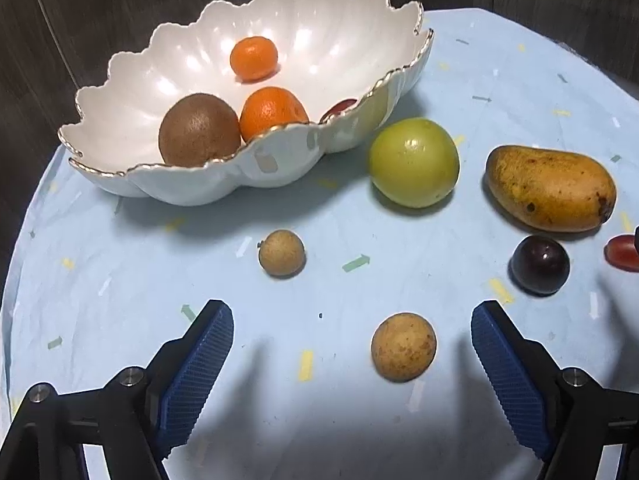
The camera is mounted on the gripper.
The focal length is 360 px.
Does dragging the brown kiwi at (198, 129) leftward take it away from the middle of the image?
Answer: yes
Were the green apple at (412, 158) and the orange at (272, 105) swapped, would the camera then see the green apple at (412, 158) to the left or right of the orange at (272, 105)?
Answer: left
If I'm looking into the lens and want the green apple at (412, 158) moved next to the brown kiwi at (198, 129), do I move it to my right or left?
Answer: right
